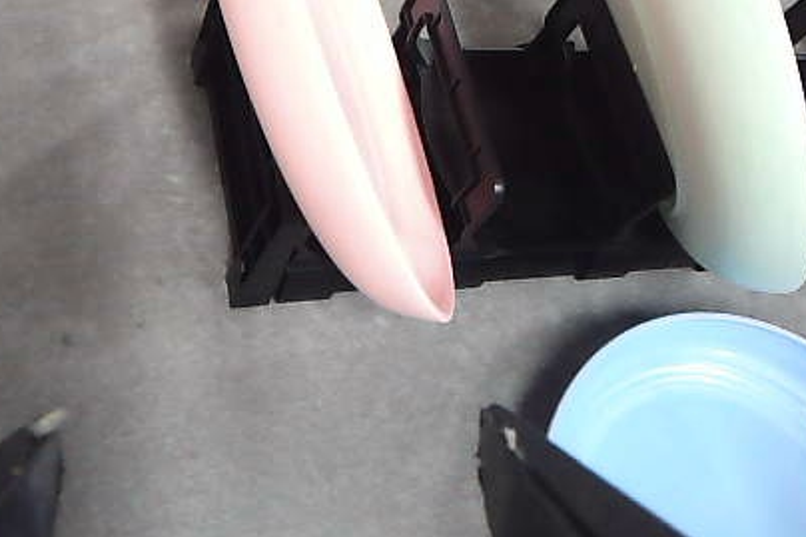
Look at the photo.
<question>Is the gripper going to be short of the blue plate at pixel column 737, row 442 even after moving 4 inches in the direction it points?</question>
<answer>Yes.</answer>
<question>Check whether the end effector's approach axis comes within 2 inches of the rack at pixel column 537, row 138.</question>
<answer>No.</answer>
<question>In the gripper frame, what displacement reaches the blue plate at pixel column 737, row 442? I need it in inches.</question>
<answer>7.6 inches to the right; 5.9 inches down; 8.7 inches forward.</answer>
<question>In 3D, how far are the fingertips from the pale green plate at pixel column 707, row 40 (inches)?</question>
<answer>8.3 inches.</answer>
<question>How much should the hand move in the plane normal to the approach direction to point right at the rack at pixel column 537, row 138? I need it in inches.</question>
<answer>4.8 inches to the right; 1.6 inches down.</answer>
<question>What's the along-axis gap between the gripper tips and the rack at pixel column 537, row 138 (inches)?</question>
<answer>11.9 inches.</answer>
